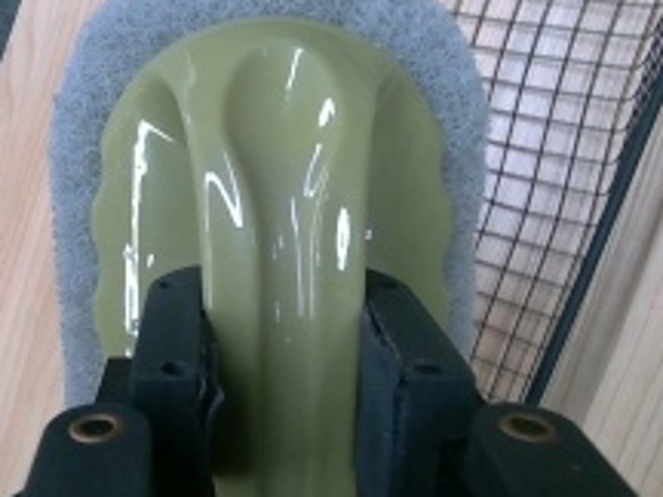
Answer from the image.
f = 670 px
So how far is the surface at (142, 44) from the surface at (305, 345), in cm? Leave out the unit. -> 5.8
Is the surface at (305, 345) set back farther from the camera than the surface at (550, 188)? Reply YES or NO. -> NO
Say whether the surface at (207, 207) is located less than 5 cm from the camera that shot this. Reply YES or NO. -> NO
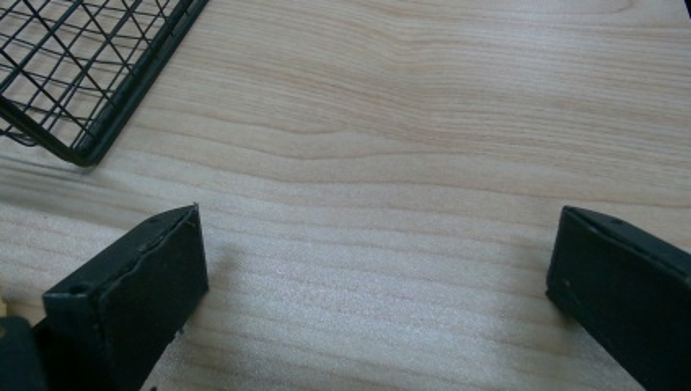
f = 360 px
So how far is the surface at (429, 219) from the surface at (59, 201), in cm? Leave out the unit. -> 11.2
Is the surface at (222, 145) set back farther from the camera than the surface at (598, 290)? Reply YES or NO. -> YES
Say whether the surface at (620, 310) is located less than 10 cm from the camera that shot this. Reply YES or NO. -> YES
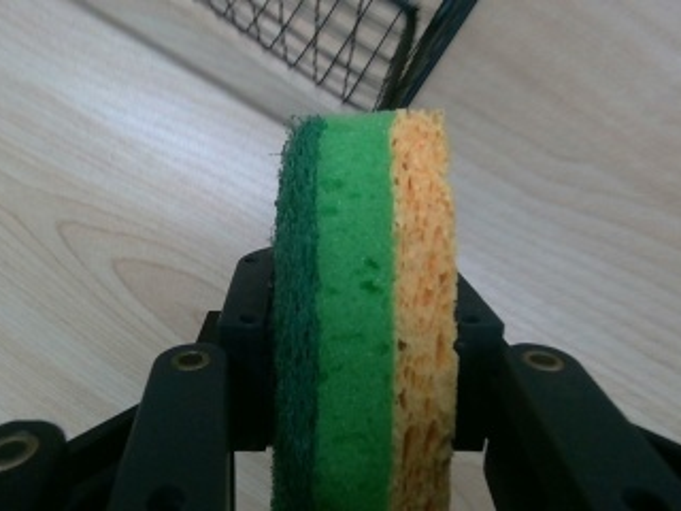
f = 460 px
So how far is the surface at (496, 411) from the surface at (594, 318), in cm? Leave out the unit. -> 13.0
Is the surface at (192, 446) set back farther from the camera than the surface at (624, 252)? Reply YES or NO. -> NO
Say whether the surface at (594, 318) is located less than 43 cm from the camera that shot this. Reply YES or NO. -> YES
